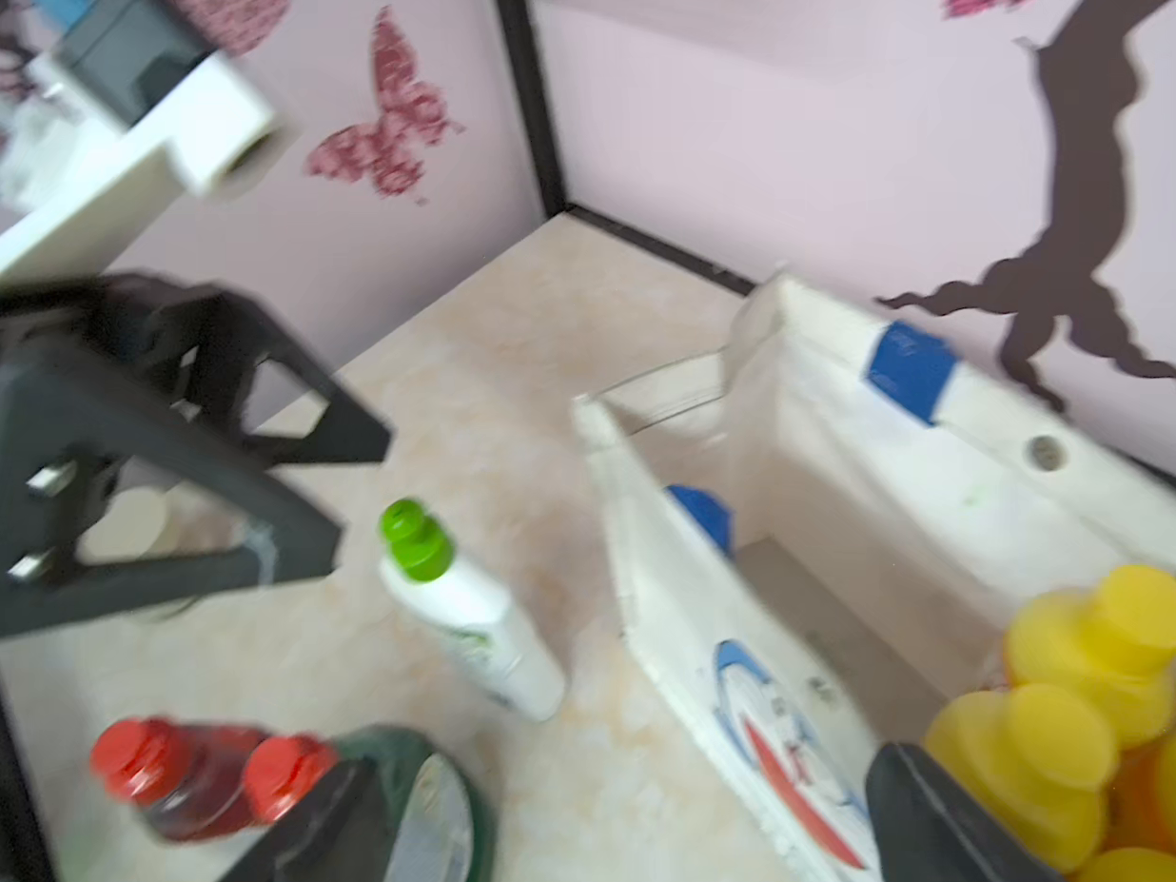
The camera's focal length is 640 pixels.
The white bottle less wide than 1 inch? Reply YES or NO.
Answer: NO
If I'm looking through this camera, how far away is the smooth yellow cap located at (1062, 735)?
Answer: ~7.4 inches
